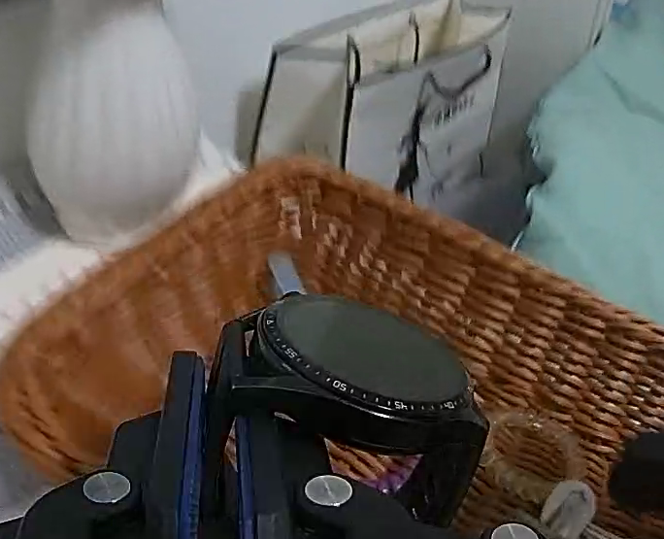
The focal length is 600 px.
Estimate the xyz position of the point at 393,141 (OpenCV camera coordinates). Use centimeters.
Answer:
(5.7, -11.4, 53.1)

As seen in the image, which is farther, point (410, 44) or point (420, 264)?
point (410, 44)

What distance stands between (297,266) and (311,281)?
0.034 ft

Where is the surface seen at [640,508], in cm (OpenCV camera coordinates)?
(8.9, 6.8, 14.4)

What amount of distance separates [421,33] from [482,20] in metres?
0.072

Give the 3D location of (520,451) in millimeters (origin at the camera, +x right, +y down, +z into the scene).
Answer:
(83, 78, 241)

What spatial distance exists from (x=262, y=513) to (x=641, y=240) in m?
0.342

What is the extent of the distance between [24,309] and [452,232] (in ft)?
0.697

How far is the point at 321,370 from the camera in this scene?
4.19 inches

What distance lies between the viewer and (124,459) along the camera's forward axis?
0.290ft

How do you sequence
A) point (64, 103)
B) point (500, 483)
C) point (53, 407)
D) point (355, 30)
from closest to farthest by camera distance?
point (53, 407)
point (500, 483)
point (64, 103)
point (355, 30)

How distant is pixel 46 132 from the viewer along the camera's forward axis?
0.851ft

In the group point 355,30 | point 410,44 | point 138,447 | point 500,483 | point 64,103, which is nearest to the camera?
point 138,447

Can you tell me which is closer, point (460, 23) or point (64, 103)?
point (64, 103)

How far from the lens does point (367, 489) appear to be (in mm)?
83

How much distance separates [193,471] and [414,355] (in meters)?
0.054

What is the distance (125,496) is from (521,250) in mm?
300

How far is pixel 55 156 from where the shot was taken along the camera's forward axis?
0.262 meters

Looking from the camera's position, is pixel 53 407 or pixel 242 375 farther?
pixel 53 407

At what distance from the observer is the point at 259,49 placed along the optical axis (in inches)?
18.83

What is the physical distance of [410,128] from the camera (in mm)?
554

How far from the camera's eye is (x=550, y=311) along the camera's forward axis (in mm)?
256

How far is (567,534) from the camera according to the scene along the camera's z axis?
0.670 feet
